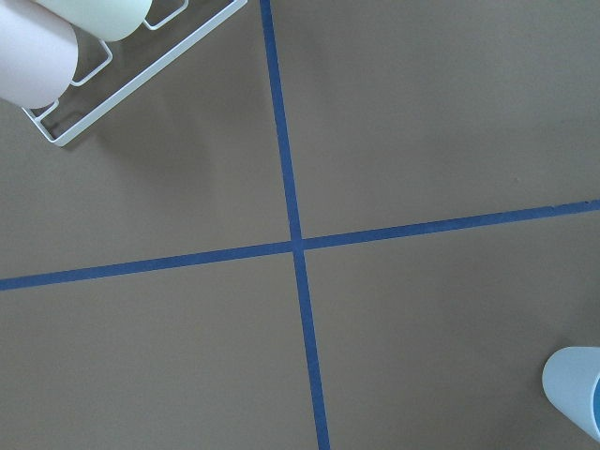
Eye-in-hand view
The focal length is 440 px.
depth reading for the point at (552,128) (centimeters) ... 40
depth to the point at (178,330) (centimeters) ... 39
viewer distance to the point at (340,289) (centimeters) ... 39
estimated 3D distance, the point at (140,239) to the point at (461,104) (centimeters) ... 32
